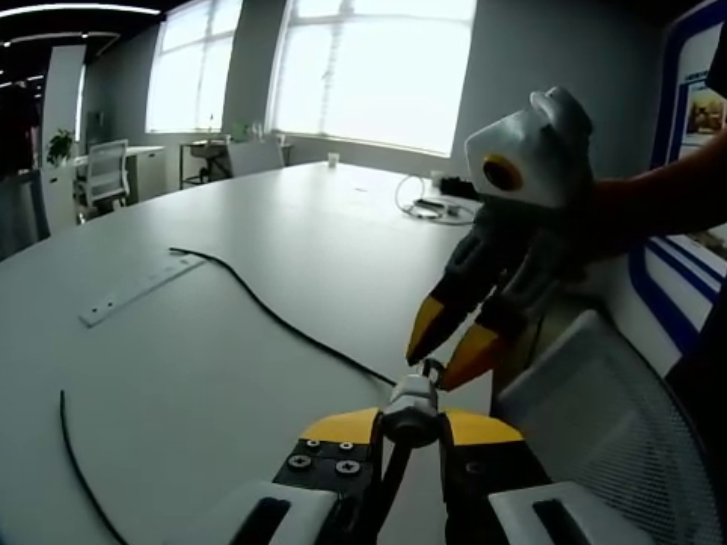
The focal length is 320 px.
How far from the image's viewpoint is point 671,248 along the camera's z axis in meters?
1.223

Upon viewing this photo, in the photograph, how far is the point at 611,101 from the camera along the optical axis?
152.6 centimetres

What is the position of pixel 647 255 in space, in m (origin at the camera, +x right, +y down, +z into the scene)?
(1.898, -0.111, 1.518)

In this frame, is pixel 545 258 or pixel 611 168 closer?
pixel 545 258

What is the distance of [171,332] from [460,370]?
41.1 cm

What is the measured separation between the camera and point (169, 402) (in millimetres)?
297

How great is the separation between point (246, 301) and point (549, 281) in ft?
1.500

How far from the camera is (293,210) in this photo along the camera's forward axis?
998 mm

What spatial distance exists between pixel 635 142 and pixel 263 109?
3.257 m

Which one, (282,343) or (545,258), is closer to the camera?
(545,258)

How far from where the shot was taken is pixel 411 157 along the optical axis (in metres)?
2.385

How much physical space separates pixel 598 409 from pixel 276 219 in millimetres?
871

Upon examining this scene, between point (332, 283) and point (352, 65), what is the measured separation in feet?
8.108

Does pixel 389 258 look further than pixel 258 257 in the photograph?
Yes

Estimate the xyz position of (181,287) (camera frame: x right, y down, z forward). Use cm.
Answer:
(-33.4, 2.7, 51.6)

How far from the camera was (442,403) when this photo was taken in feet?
1.142

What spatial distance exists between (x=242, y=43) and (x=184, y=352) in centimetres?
349.0

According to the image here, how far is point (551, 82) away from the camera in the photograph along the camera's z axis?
1689 millimetres

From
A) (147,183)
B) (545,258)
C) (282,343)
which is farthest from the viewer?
(147,183)

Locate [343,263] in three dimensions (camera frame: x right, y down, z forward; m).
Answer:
(-0.043, -0.019, 0.675)

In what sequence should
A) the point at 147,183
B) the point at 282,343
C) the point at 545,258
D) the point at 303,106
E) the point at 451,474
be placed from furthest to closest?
1. the point at 147,183
2. the point at 303,106
3. the point at 282,343
4. the point at 545,258
5. the point at 451,474

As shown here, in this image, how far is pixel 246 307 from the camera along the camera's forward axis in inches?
19.30

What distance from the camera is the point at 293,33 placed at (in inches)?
94.08
